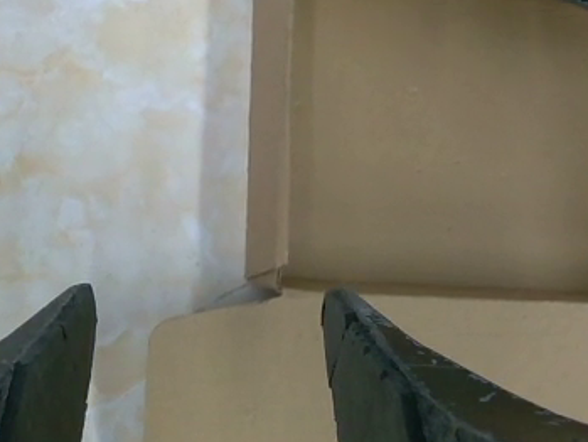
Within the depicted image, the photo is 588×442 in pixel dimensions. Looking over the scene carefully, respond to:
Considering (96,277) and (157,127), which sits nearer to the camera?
(96,277)

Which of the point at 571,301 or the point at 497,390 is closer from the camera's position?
the point at 497,390

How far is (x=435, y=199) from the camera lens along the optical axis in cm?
38.0

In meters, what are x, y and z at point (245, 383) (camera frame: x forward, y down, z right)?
(0.286, 0.071, -0.022)

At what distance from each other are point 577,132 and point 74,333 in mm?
364

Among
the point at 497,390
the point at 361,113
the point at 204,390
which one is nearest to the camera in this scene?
the point at 497,390

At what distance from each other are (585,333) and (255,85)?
204 millimetres

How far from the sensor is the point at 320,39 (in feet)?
1.24

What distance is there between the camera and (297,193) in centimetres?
36.0

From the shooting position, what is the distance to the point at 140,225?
1.098 ft

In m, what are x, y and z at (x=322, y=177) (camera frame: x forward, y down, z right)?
(0.365, -0.023, 0.015)

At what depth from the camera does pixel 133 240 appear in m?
0.33

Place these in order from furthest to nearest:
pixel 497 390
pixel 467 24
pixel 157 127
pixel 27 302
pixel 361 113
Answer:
1. pixel 467 24
2. pixel 361 113
3. pixel 157 127
4. pixel 27 302
5. pixel 497 390

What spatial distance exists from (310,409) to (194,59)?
192 mm

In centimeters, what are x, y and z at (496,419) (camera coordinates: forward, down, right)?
(8.1, 2.4, 2.4)

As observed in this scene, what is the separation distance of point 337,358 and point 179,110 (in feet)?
0.79

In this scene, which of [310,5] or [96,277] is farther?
[310,5]

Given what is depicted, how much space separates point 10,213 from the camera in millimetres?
318

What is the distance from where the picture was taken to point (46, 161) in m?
0.33

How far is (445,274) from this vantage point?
375 millimetres

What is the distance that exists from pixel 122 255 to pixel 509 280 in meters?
0.21

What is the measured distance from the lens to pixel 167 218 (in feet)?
1.11

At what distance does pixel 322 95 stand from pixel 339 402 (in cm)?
26.1
